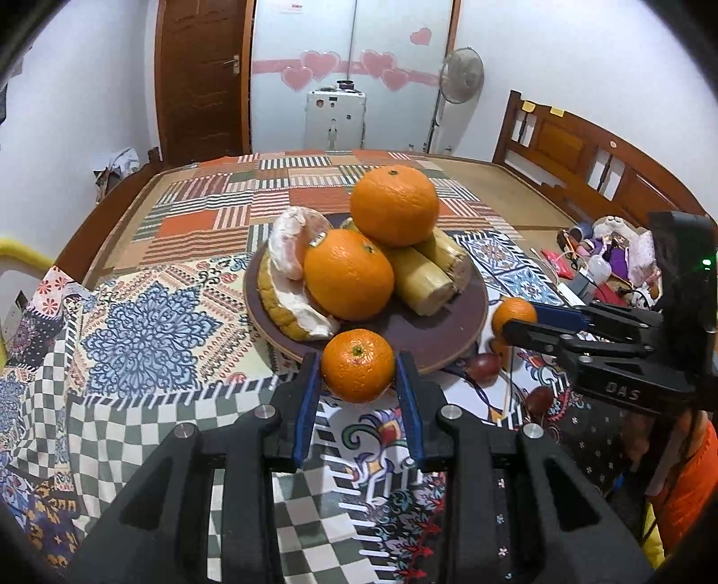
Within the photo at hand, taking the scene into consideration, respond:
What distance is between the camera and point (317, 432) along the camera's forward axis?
0.470 ft

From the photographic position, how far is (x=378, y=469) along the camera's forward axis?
12.9cm

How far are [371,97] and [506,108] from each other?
0.989 metres

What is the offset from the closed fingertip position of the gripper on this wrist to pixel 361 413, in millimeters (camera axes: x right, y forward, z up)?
(1, 25, -40)

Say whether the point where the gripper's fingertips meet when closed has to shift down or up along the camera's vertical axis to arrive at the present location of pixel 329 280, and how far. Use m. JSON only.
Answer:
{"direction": "up", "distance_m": 0.040}

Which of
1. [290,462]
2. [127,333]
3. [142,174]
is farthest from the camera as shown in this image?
[142,174]

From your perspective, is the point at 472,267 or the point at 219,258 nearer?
the point at 472,267

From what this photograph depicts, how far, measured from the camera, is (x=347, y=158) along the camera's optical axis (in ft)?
3.561

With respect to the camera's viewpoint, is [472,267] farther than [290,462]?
Yes

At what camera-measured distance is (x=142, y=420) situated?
12.4 centimetres

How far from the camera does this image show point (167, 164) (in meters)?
2.006

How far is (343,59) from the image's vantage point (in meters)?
1.442

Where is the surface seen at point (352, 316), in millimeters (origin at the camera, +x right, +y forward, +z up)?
(-5, 177, -18)

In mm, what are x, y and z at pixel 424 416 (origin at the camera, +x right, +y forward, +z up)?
(20, 78, -39)

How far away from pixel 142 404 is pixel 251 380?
87 mm

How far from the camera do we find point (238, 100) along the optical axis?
1851mm

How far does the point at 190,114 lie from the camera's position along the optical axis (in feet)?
5.836

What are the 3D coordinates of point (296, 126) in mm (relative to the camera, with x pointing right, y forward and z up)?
(-460, 1719, 1189)

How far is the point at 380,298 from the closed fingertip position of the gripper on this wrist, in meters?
0.056

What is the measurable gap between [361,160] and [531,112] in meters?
1.045

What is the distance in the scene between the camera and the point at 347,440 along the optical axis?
141 mm

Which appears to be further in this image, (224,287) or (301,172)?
(301,172)

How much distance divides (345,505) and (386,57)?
2281mm

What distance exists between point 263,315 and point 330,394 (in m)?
0.068

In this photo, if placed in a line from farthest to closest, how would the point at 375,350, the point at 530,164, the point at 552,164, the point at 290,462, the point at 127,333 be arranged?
the point at 530,164 → the point at 552,164 → the point at 127,333 → the point at 375,350 → the point at 290,462

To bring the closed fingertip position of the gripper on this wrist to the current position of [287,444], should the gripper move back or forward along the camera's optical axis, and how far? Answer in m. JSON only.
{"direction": "back", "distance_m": 0.063}
